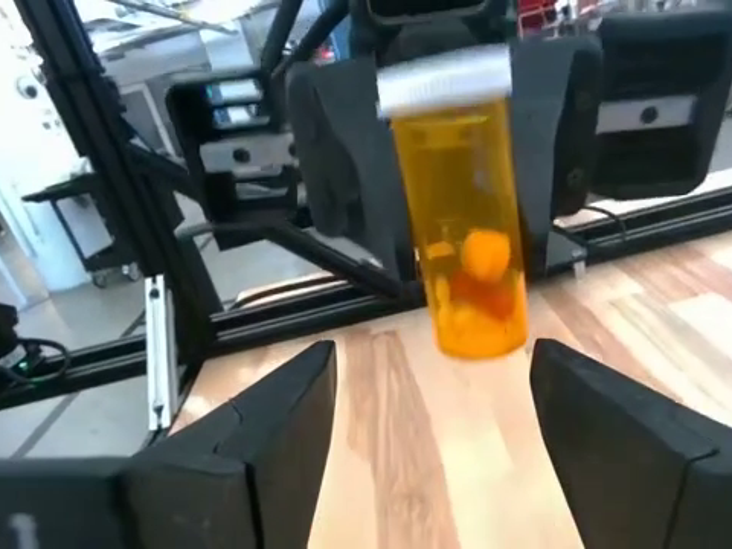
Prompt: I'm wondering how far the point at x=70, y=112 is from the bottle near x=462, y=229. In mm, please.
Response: 475

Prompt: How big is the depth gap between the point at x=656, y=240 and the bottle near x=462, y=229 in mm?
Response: 408

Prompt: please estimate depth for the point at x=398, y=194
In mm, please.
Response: 114

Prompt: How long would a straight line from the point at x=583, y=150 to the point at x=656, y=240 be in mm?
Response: 427

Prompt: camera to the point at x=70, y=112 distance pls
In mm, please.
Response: 453

